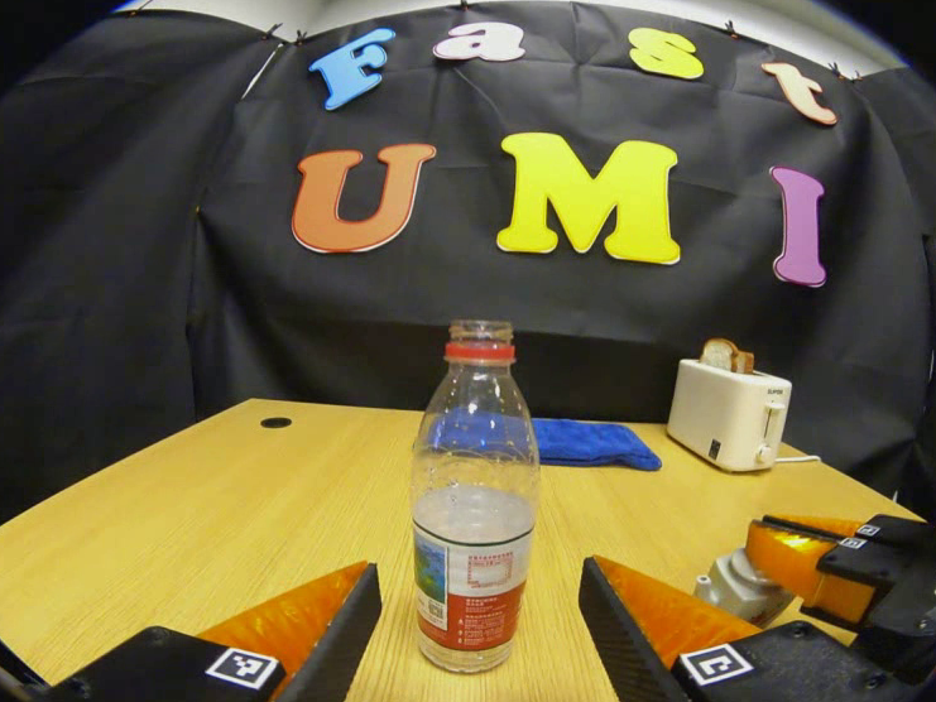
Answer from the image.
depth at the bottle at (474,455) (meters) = 0.153
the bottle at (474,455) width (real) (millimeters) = 52
